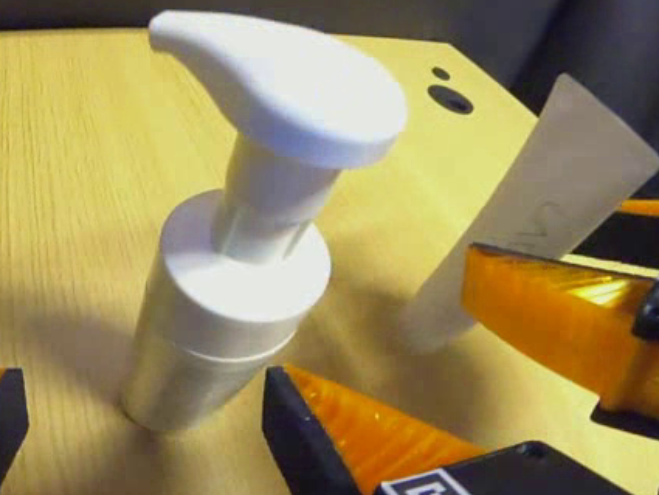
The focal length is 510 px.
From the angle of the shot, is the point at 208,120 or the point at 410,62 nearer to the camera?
the point at 208,120

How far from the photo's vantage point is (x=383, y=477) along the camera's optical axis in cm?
9.9

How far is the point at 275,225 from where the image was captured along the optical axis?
10.5 centimetres

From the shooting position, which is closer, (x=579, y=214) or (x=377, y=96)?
(x=377, y=96)

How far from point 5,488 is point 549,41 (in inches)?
36.87

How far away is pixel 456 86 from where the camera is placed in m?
0.577

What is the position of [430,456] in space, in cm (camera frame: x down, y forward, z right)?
(5.6, 10.7, 2.8)

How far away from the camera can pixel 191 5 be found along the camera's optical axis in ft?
1.288

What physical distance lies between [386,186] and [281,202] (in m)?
0.303

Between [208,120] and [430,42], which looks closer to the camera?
[208,120]

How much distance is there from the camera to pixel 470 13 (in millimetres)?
599

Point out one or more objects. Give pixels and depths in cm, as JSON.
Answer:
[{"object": "white pump bottle", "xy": [244, 269], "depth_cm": 11.8}, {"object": "tube", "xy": [538, 199], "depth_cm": 20.4}]

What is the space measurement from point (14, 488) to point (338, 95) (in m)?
0.208

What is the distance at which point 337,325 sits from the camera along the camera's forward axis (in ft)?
0.945

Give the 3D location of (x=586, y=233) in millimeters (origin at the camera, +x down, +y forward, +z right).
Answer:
(0, 193, 112)

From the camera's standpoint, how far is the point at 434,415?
27.7 centimetres

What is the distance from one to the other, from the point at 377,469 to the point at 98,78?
37.0cm

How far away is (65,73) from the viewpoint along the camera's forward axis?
0.331m
